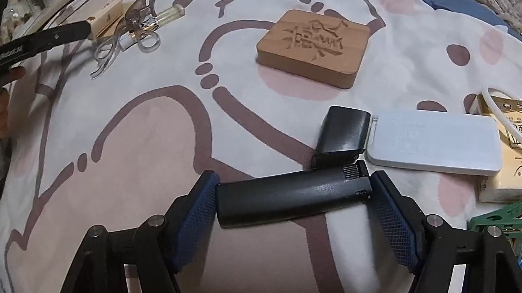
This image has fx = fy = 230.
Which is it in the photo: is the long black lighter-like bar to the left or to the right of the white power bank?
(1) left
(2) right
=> 1
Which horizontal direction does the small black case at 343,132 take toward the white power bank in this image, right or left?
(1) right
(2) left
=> 1
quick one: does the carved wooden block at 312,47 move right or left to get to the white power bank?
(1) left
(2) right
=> 2
